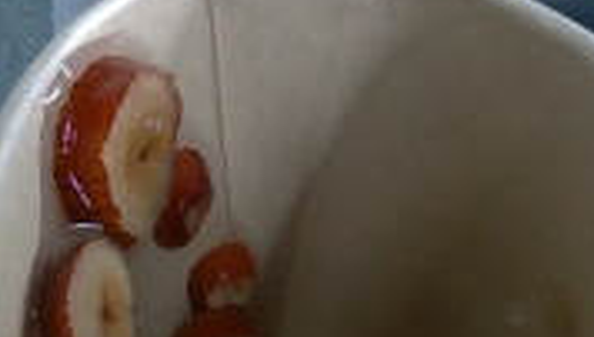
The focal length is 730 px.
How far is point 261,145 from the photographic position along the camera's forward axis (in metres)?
0.099

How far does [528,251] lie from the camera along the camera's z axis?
9.2cm

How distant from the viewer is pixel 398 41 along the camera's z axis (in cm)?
9.2

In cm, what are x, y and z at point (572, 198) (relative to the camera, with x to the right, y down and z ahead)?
(3.1, 0.4, 8.5)

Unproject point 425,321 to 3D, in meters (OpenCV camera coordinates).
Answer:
(0.020, 0.024, 0.112)

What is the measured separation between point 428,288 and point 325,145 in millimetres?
27

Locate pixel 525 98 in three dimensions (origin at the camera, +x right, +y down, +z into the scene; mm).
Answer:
(27, -8, 87)

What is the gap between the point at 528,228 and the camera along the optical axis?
0.299 ft

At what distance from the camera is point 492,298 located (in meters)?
0.098

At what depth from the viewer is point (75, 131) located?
7.4 cm

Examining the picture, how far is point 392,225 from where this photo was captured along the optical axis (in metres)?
0.107

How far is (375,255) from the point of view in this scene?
4.43 inches

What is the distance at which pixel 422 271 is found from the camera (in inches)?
4.27

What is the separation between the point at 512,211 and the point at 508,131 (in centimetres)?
1.0
